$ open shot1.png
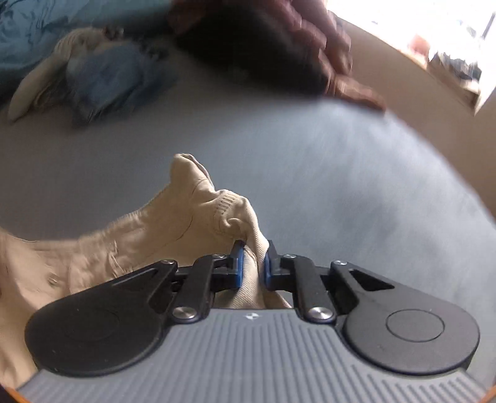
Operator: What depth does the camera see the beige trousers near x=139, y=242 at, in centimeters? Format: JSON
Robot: {"value_cm": 17.0}
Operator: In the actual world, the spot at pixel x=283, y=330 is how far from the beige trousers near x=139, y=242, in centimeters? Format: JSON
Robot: {"value_cm": 15.2}
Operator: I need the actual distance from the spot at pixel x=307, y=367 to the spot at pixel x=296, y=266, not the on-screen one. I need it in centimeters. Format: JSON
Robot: {"value_cm": 5.6}
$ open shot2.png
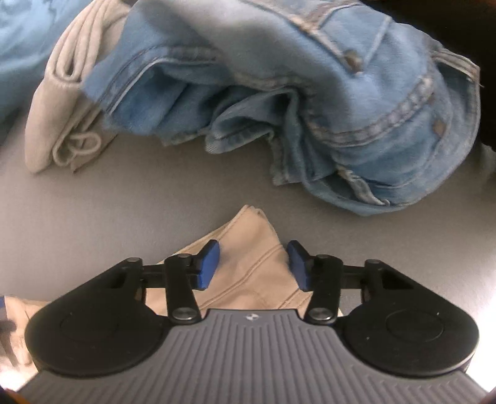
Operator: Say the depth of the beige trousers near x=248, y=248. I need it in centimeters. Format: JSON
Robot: {"value_cm": 14.6}
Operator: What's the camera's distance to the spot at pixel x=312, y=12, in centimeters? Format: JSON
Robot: {"value_cm": 7.0}
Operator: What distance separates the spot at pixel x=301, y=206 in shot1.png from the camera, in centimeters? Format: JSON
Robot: {"value_cm": 31.5}
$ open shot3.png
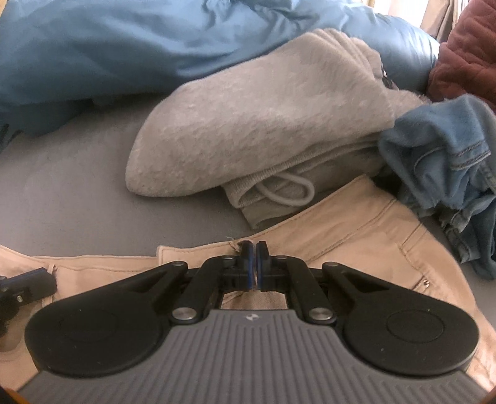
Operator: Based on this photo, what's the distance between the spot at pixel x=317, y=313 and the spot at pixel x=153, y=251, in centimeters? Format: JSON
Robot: {"value_cm": 15.9}
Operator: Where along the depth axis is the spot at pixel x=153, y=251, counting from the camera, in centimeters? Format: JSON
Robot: {"value_cm": 18.1}
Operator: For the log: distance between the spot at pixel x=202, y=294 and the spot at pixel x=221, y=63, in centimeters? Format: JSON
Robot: {"value_cm": 28.6}
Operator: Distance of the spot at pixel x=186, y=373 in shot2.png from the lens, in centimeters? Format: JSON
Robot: {"value_cm": 4.0}
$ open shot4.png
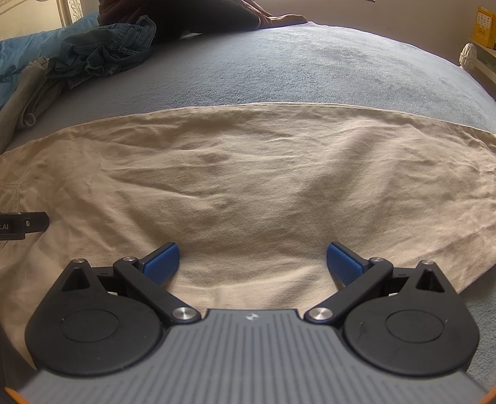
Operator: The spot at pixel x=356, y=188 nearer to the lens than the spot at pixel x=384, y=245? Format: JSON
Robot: {"value": false}
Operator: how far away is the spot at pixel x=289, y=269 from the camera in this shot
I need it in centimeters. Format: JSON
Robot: {"value_cm": 13.3}
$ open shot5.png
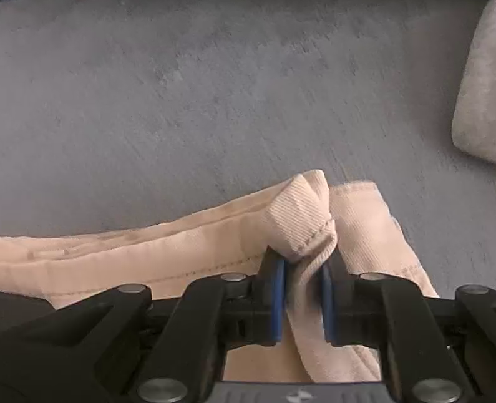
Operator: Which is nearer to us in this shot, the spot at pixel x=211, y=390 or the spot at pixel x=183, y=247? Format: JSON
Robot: {"value": "spot at pixel x=211, y=390"}
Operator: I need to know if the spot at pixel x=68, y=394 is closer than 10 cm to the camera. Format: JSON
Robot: {"value": true}
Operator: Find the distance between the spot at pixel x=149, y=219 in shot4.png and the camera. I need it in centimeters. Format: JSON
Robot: {"value_cm": 16.1}
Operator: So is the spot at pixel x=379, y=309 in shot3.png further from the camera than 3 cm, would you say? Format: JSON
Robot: {"value": true}
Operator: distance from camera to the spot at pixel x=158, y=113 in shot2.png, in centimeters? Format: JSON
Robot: {"value_cm": 11.6}
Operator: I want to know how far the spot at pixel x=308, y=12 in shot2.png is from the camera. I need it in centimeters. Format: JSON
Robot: {"value_cm": 7.0}
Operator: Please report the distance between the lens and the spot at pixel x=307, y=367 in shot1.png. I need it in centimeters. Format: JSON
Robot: {"value_cm": 4.3}
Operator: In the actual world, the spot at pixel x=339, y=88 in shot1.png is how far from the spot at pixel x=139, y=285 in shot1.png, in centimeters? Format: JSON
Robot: {"value_cm": 59.7}
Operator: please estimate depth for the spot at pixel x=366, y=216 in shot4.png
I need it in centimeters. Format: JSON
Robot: {"value_cm": 15.2}
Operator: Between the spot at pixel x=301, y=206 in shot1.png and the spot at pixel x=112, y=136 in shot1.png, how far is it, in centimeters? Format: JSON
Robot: {"value_cm": 32.7}
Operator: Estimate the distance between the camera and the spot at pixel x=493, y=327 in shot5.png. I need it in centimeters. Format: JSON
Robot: {"value_cm": 7.1}
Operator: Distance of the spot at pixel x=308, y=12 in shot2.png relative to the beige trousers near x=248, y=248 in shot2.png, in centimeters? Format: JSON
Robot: {"value_cm": 13.5}
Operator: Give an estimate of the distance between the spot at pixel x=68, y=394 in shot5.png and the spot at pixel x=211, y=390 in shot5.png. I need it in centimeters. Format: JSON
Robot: {"value_cm": 2.1}
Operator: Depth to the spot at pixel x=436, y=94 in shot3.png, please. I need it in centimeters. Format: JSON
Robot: {"value_cm": 28.2}
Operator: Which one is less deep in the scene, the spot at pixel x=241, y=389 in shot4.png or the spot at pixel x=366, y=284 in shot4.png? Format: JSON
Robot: {"value": "spot at pixel x=241, y=389 in shot4.png"}
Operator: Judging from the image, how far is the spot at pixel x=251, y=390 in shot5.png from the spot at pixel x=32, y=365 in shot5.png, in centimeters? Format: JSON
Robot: {"value_cm": 3.5}
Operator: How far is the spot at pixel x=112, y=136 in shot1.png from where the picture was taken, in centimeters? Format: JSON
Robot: {"value_cm": 32.4}
